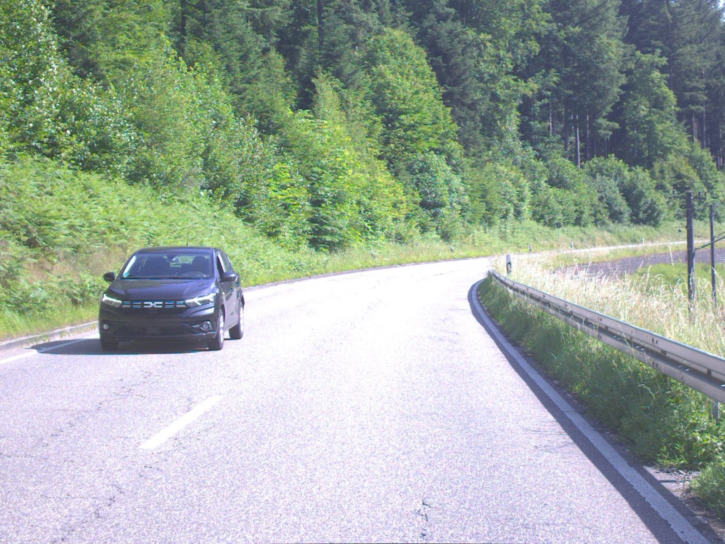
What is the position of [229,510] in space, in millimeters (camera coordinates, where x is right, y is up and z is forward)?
(-768, -1368, 8975)

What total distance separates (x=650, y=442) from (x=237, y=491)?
3.36 m

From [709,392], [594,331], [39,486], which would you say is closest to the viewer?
[39,486]

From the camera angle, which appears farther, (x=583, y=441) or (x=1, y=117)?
(x=1, y=117)

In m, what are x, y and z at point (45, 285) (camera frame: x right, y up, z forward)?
(-5.19, -0.23, 25.53)

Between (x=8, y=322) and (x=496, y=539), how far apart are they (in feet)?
51.6

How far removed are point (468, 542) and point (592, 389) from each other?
7.59 m

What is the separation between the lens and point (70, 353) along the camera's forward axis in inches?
873

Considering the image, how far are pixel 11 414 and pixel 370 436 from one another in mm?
3688

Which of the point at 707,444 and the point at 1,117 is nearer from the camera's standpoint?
the point at 707,444

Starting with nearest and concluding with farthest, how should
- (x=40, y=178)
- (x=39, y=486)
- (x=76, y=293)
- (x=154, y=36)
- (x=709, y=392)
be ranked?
(x=39, y=486), (x=709, y=392), (x=76, y=293), (x=40, y=178), (x=154, y=36)

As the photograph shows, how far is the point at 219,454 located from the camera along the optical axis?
448 inches

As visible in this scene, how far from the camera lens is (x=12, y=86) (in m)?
35.1

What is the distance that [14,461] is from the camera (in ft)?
36.8

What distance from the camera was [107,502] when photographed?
30.7 ft

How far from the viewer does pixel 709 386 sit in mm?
10958

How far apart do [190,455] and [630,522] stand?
380 centimetres

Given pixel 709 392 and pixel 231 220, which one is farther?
pixel 231 220

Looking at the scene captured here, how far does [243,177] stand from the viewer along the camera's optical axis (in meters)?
66.9

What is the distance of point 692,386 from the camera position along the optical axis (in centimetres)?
1302

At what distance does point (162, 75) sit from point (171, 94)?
734 centimetres

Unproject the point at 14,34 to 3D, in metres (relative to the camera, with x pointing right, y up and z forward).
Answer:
(-8.15, 5.52, 36.49)

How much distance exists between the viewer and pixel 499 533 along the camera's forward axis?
27.3ft
